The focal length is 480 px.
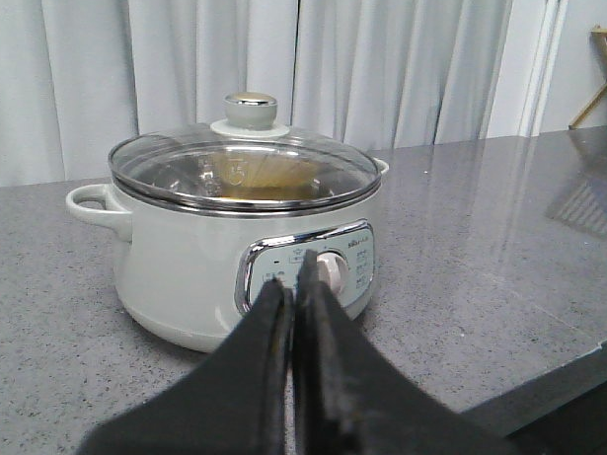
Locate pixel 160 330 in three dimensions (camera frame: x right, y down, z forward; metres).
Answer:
(-0.113, 0.081, 0.387)

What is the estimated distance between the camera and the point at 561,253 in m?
0.621

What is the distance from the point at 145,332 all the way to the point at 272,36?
604 millimetres

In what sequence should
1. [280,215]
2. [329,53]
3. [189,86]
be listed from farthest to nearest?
[329,53] > [189,86] > [280,215]

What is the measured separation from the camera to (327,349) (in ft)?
0.288

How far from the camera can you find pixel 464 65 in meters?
1.080

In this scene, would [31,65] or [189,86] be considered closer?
[31,65]

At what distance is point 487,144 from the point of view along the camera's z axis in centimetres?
115.8

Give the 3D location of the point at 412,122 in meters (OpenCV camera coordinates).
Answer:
(0.243, -0.234, 1.074)

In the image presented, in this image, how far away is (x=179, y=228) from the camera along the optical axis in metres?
0.347

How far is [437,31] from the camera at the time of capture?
101.9 cm

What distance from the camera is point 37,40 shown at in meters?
0.685

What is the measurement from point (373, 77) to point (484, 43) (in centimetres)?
31.1

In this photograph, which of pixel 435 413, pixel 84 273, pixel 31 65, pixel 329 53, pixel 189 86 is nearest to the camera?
pixel 435 413

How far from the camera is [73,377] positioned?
1.246ft

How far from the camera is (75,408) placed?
1.155 ft

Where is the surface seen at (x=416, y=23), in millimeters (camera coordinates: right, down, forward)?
(228, -414, 969)

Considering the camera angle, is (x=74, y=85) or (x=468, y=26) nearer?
(x=74, y=85)

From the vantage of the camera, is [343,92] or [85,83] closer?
[85,83]

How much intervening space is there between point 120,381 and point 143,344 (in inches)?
1.75

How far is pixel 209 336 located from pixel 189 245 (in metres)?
0.074

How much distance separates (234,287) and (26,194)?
53.0cm

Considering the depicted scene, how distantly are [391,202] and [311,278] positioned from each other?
65.7cm
